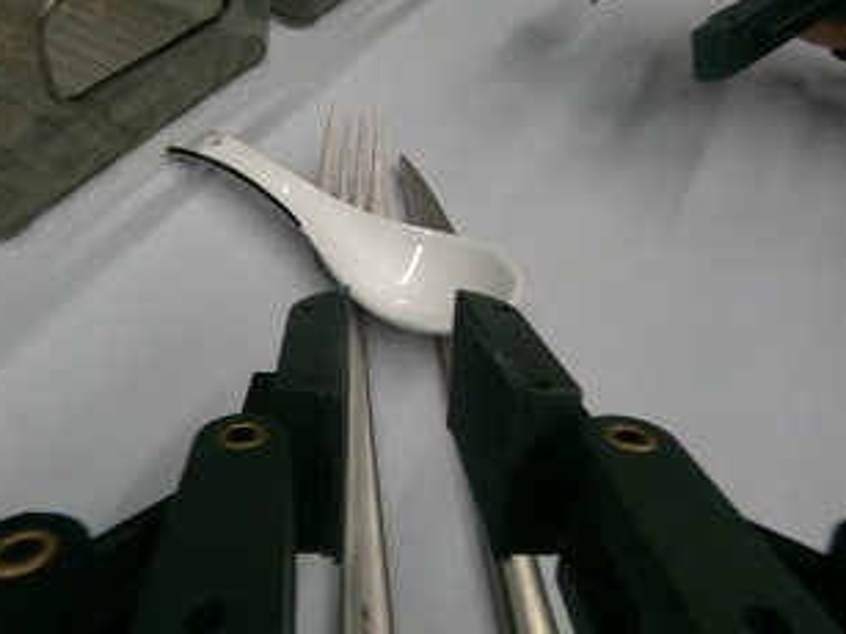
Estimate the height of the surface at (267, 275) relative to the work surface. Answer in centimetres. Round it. 0cm
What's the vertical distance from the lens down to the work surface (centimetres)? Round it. 15cm
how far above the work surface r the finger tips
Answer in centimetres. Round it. 5cm
